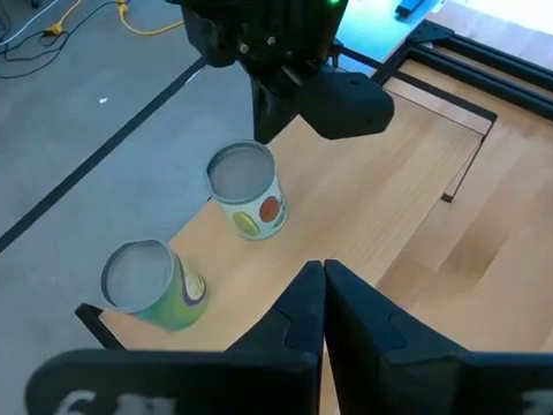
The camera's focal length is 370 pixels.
**Question:** Verify: width of the can at (x=241, y=167) > 3 centimetres?
1: Yes
2: No
**Answer:** 1

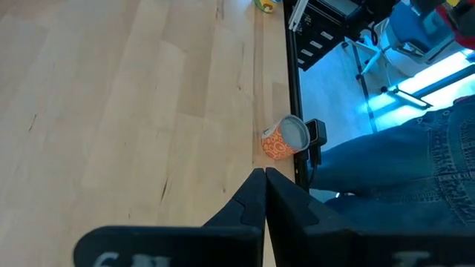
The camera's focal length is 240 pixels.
**Question:** Verify: width of the orange patterned can > 10 centimetres?
1: Yes
2: No
**Answer:** 2

